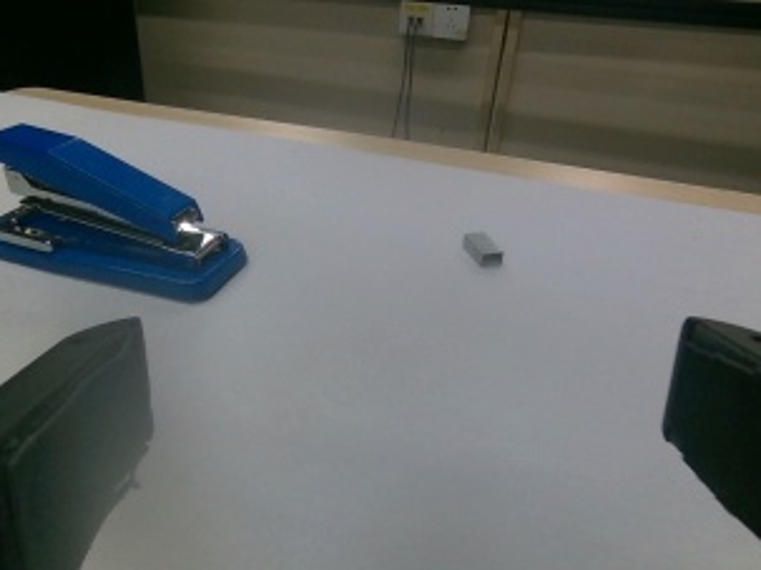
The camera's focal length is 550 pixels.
How long is the stapler at (104, 227) in reality (centimetres)? Return JSON. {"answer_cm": 12.7}
Could a parallel gripper set to 4 centimetres close around the stapler at (104, 227)? Return JSON. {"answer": false}
